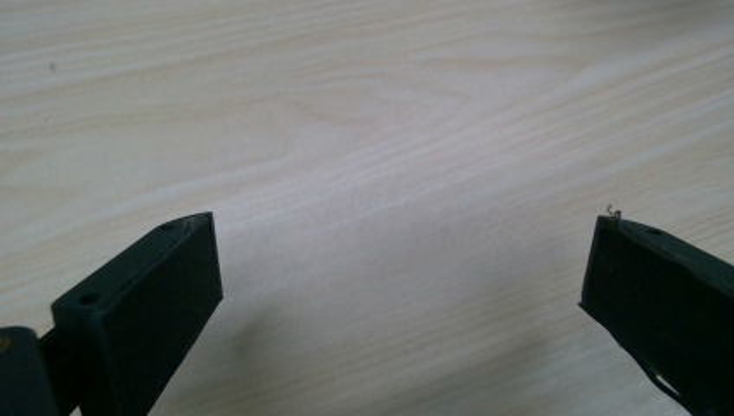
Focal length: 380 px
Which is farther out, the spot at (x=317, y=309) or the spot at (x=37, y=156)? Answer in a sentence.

The spot at (x=37, y=156) sits farther back.

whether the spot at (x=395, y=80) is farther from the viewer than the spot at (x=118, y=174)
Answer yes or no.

yes

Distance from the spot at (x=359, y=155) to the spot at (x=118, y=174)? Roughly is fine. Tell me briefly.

About 3 in apart.

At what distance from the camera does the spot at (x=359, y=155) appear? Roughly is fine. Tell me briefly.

5 in from the camera.

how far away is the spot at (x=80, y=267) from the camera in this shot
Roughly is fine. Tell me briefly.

Close to 4 in.

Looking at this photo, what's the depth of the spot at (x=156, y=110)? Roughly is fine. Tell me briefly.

Approximately 6 in.

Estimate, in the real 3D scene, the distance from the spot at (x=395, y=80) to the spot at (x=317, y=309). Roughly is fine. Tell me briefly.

Just about 4 in.

